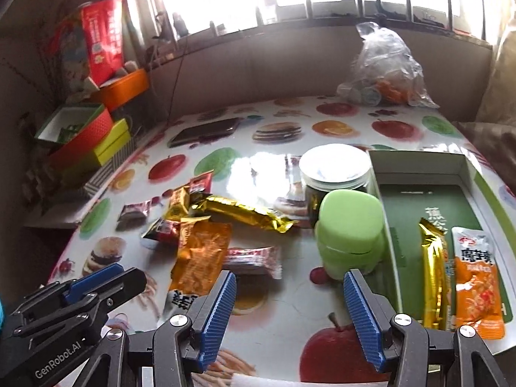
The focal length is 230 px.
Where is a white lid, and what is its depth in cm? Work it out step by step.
Position in the image: (336, 165)
Edges: (300, 169), (371, 163)
Size in the image = √((371 − 300)² + (169 − 163)²) = 71 px
Physical size ≈ 6.9 cm
Distance from the camera = focal length × physical size / size in the image = 230 × 6.9 / 71 = 22.4 cm
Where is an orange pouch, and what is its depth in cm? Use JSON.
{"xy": [476, 271], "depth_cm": 15.8}
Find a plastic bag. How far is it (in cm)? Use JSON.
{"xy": [386, 72], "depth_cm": 40.2}
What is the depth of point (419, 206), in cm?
23.5
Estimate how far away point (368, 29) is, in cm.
36.6
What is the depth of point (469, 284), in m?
0.153
